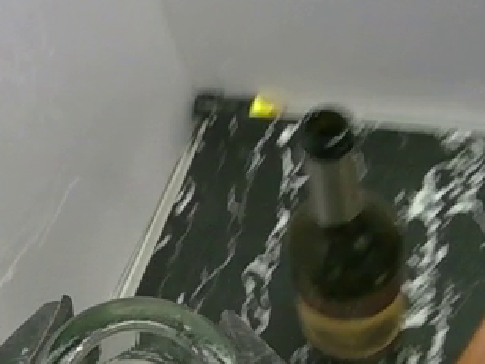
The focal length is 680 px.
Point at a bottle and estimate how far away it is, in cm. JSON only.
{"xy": [344, 237], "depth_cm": 39.2}
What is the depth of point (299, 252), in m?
0.412
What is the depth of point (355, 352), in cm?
47.9
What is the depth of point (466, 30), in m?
0.602
